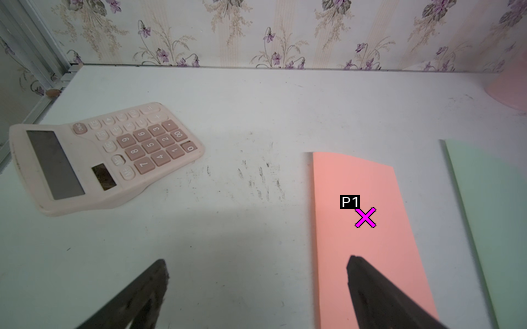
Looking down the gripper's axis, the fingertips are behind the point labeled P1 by 3.7 in.
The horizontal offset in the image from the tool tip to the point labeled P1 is 4.6 in right.
